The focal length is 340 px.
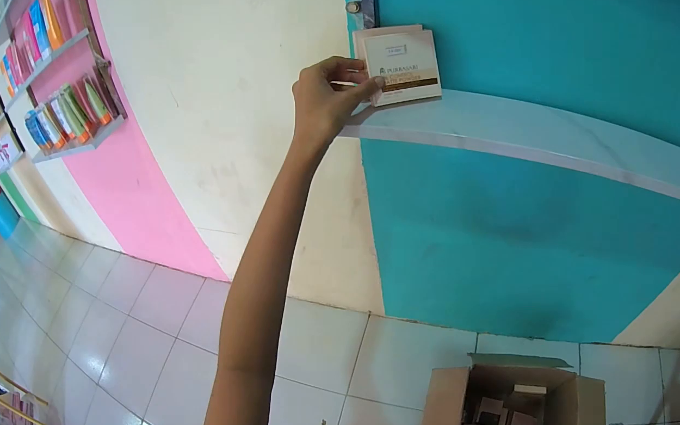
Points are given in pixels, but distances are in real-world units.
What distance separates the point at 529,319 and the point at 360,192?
0.525 metres

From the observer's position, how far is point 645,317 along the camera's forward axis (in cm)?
53.9

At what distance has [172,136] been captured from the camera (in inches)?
25.04

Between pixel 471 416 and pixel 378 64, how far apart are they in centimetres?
71.1

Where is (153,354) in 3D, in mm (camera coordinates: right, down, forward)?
(-644, 428, 911)

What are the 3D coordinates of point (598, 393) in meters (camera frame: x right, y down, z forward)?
(0.508, 0.360, 0.448)

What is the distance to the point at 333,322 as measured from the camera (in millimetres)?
890

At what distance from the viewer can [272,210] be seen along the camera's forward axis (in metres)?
0.284

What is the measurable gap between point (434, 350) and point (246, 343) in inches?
26.39

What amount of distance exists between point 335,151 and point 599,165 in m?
0.383

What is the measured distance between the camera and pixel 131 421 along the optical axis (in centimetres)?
76.3

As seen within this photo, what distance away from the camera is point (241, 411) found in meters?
0.218

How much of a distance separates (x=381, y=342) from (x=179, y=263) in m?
0.768

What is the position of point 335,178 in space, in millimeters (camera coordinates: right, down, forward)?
(-9, -59, 573)

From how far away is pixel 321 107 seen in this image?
0.299m

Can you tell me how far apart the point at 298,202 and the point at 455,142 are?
0.535 feet

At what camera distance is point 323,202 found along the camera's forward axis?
0.628 m

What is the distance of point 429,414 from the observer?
1.747ft
